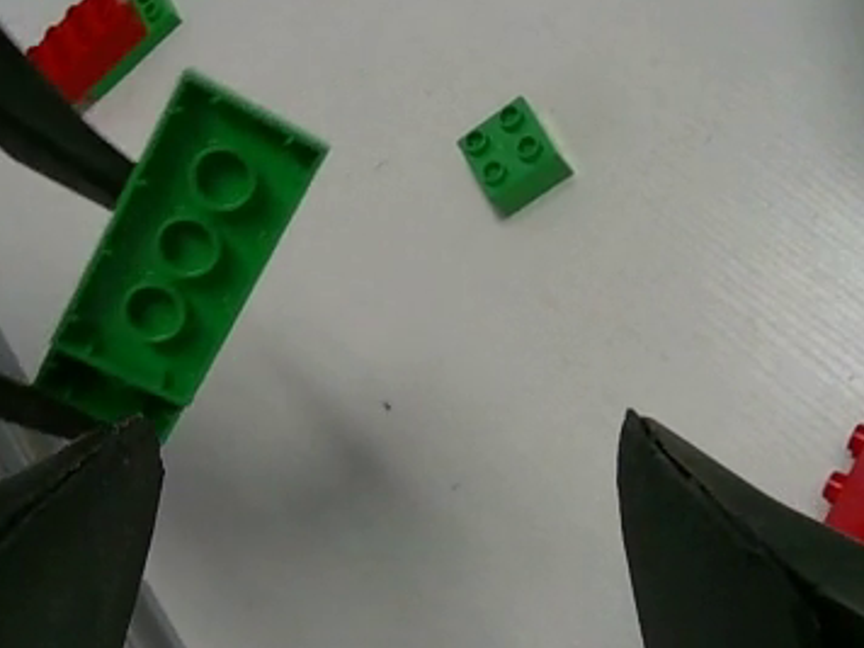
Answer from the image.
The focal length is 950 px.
Prompt: If the green lego at [515, 161] shifted slightly right in the frame, would the horizontal distance between the green lego at [515, 161] and the small green brick at [161, 15] shrink?
Response: no

Prompt: If someone behind the camera can't find the small green brick at [161, 15], should I say check to the left or right of the green lego at [515, 161]?
Response: left

